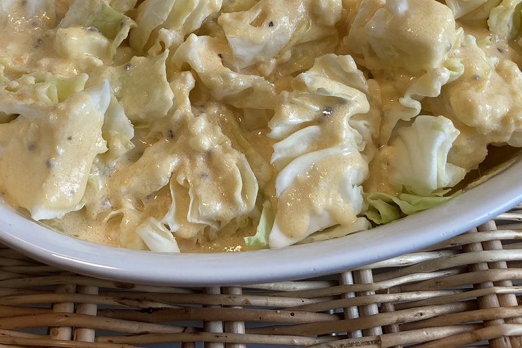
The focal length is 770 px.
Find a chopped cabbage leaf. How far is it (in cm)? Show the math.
Location: (192, 171)
Edge pixels: (173, 82), (219, 229)
Apparent size = √((219 − 173)² + (229 − 82)²) = 154 px
True size ≈ 6.3 cm
Depth = focal length × true size / apparent size = 770 × 6.3 / 154 = 31.5 cm
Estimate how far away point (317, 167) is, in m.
0.306
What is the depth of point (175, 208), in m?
0.312
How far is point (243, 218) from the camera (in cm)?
31.4
